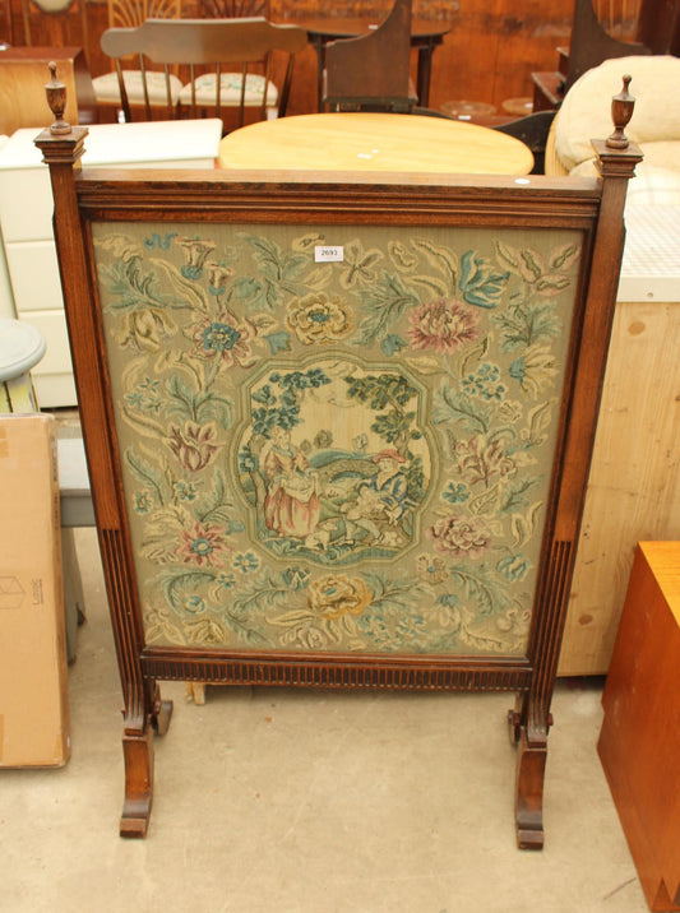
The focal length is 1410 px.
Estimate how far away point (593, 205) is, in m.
1.727
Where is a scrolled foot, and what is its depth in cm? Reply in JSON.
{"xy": [530, 791], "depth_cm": 218.1}
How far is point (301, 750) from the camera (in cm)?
235.3
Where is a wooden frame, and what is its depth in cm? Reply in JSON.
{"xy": [364, 219], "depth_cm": 174.1}
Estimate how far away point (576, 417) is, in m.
1.865
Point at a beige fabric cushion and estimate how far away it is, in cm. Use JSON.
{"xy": [230, 89], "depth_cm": 453.0}
